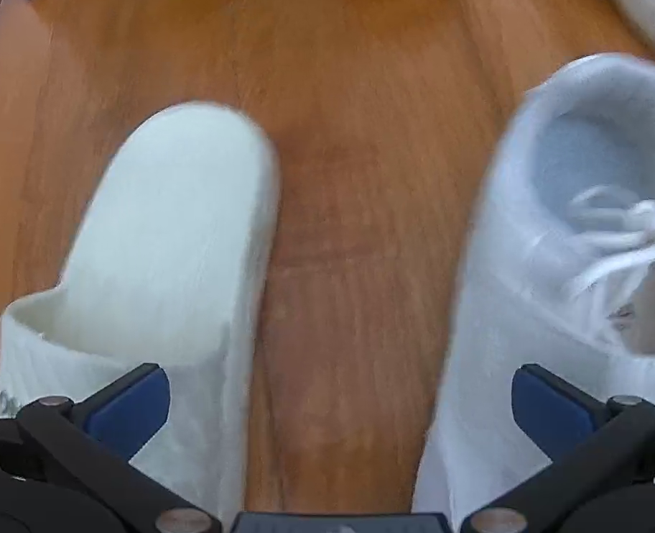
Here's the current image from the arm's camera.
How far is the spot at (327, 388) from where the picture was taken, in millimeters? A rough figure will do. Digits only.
236

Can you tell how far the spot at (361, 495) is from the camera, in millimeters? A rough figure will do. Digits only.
218

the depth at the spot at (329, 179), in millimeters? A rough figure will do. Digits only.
271

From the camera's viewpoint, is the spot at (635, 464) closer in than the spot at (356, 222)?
yes

